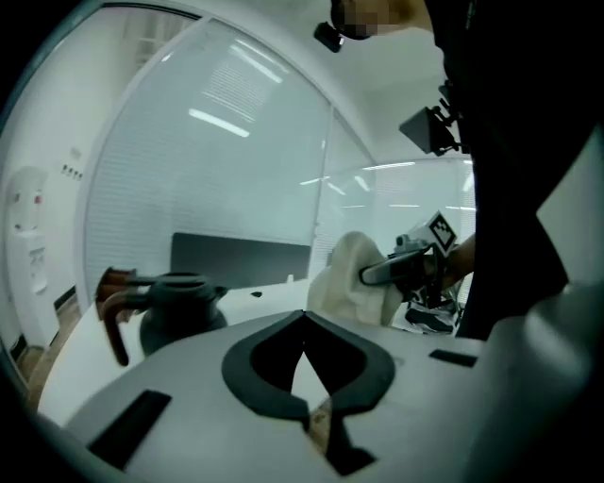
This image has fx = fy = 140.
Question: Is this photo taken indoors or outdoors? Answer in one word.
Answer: Indoors

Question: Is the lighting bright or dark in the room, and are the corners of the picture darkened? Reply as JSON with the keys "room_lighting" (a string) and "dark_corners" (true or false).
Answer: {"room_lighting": "bright", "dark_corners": true}

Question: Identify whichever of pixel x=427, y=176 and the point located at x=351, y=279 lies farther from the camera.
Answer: pixel x=427, y=176

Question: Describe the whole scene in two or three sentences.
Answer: A wide-angle view looks past a pair of dark gripper jaws towards a white table in a bright room with glass partitions. A dark pot-like vessel with a brown handle stands on the left, and a person in dark clothes on the right holds a device against a cream-coloured object. A dark screen or panel stands behind them, and a white water dispenser is against the wall at the far left.

